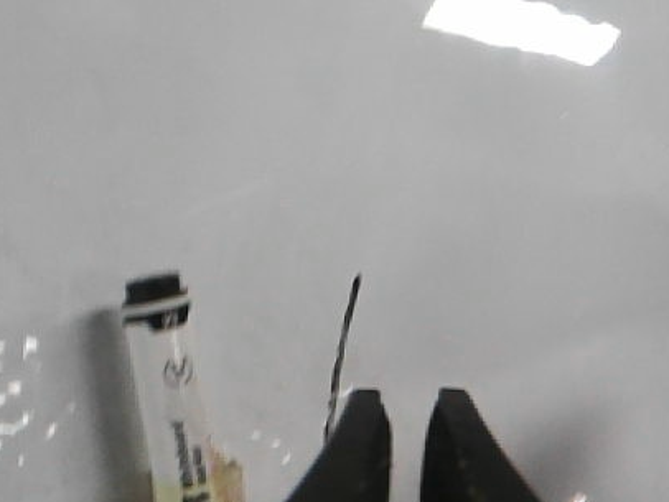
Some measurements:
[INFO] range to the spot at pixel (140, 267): 212 mm
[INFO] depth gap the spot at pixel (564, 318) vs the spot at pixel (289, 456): 100 mm
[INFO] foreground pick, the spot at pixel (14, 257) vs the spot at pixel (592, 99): The spot at pixel (14, 257)
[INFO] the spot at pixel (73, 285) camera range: 201 mm
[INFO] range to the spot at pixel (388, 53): 271 mm
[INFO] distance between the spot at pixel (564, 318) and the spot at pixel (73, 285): 212 mm
